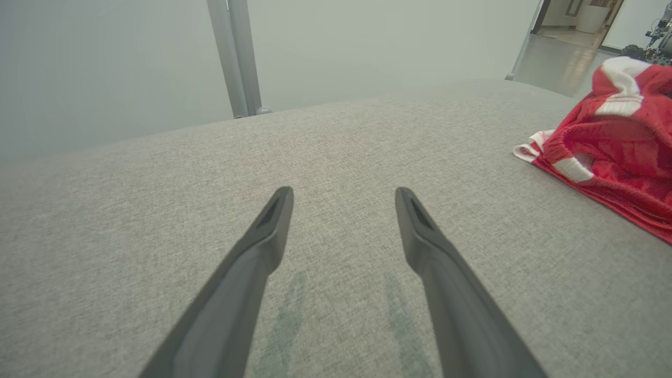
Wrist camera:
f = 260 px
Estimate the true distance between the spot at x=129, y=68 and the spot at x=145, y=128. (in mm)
About 114 mm apart.

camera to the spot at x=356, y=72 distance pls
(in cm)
Its depth is about 65.6 cm.

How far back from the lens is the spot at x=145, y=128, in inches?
Looks like 19.5 in.

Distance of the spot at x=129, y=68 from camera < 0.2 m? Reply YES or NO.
NO

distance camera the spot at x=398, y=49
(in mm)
It's roughly 668 mm from the lens.

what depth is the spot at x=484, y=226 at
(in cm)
It's roughly 17.8 cm from the lens.

